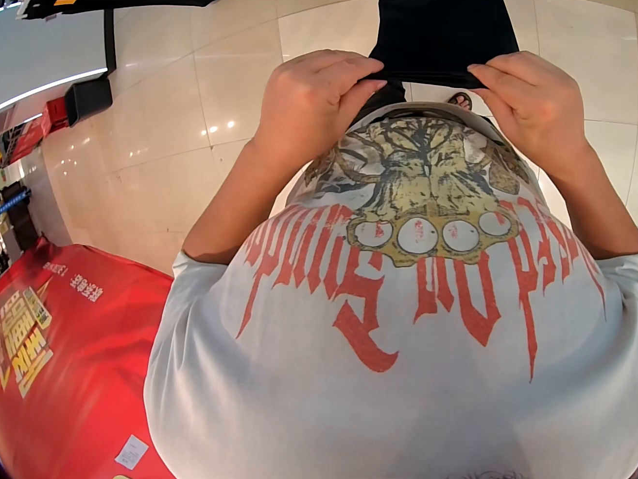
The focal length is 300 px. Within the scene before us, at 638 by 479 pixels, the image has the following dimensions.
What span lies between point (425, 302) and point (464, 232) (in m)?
0.06

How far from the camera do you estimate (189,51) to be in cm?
150.9

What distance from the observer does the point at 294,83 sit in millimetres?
201

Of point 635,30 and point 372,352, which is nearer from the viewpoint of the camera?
point 372,352

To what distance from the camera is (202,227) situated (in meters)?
0.34

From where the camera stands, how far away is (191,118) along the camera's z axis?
170.6cm

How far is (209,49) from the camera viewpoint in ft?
4.78

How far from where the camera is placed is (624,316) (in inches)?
4.85

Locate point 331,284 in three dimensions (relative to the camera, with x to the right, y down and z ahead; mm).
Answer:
(7, 26, 171)

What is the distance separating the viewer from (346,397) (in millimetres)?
125

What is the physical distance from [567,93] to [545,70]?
2.9cm

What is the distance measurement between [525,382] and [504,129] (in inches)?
8.34

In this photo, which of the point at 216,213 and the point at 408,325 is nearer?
the point at 408,325

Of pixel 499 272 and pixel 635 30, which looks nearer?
pixel 499 272

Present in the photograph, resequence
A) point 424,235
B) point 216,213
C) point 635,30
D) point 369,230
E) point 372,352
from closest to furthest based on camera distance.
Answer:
point 372,352 < point 424,235 < point 369,230 < point 216,213 < point 635,30

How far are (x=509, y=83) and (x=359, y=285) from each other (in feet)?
0.65

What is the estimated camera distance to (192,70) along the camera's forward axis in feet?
5.09

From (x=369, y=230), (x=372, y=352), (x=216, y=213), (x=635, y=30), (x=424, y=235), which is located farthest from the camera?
(x=635, y=30)

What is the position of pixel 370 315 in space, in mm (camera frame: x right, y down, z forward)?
(26, 40, 152)

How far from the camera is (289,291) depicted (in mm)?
177

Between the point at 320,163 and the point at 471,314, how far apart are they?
0.24m

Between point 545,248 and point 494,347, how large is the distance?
88mm

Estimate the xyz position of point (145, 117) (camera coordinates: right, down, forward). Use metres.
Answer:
(-1.398, -0.873, 1.877)
